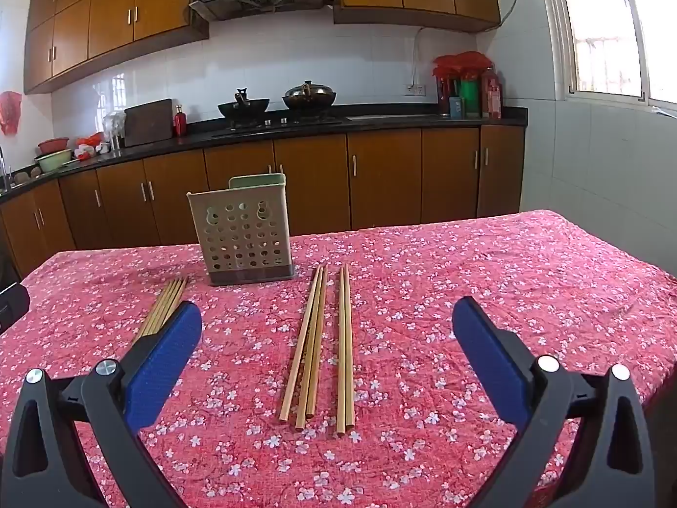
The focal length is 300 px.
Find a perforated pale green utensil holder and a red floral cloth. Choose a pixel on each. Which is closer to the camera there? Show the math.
Perforated pale green utensil holder: at (242, 229), depth ≈ 38.1 cm
Red floral cloth: at (427, 439), depth ≈ 17.3 cm
Depths: 17.3 < 38.1
Closer: red floral cloth
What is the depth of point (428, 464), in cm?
15.2
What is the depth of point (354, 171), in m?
1.542
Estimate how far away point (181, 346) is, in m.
0.091
